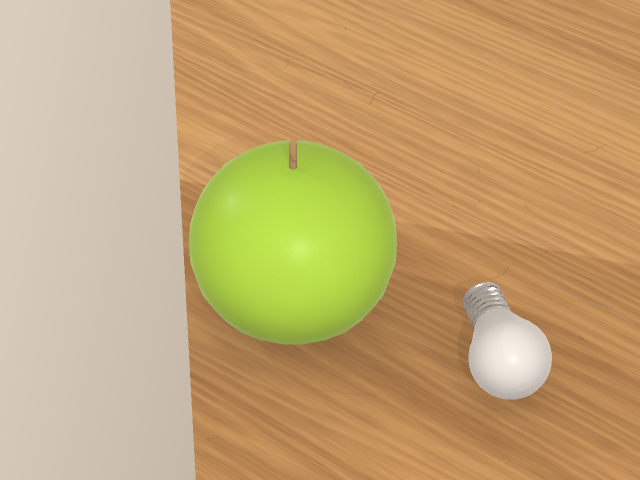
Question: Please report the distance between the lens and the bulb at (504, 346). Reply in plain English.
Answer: Its depth is about 0.571 m.

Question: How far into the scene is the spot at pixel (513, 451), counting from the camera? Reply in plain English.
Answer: Around 0.570 m.

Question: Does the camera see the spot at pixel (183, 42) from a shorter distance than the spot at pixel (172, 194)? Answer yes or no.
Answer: No

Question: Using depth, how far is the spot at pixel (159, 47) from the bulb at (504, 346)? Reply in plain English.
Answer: Roughly 0.200 m in a straight line.

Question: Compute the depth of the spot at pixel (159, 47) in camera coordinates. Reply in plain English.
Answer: It's roughly 0.414 m from the lens.

